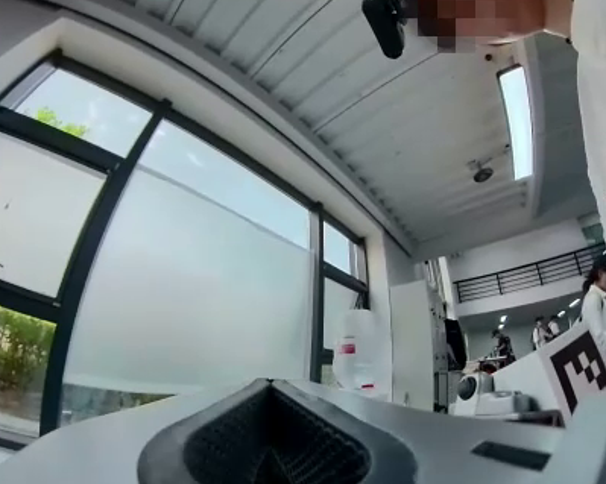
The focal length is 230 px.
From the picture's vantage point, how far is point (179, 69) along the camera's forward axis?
1.248 meters

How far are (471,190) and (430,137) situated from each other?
1.106m

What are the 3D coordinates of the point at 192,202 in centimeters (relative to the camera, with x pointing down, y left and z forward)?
(-27.9, 73.8, 143.2)

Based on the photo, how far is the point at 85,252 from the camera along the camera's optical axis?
80.2cm

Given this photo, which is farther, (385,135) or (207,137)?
(385,135)

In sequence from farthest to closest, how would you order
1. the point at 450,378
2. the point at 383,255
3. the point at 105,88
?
the point at 383,255, the point at 450,378, the point at 105,88

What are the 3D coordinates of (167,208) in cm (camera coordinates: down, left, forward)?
(-22.4, 83.3, 128.0)

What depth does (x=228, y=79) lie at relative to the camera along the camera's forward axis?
4.676 feet

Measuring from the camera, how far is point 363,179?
2.646 m

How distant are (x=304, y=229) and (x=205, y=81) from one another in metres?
1.545

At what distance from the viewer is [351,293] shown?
2.599 meters

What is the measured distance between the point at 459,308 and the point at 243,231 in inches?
277.61

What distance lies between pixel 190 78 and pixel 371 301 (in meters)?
2.778

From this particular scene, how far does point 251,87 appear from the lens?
157.9 centimetres

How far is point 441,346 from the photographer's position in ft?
7.499

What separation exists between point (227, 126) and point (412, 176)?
2.047m

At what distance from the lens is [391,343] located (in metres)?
2.284

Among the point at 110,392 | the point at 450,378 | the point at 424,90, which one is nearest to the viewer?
the point at 110,392

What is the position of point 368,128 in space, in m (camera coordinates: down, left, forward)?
(-1.056, -0.617, 2.044)

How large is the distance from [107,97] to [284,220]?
1.727m

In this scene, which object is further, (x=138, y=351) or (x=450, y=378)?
(x=450, y=378)

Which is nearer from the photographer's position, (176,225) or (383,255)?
(176,225)

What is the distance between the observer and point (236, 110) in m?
1.550
